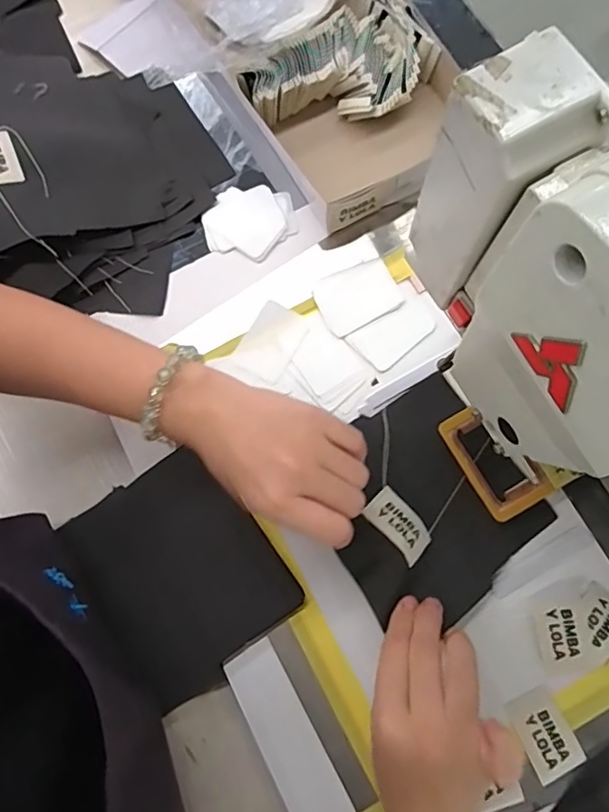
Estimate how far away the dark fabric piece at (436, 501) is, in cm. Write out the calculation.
Edges: (354, 423), (491, 588)
True size ≈ 15.0 cm
Size in the image = sqrt((491 - 354)^2 + (588 - 423)^2) = 214 px
Focal length ≈ 540 px
Distance = focal length * true size / size in the image = 540 * 15.0 / 214 = 37.9 cm
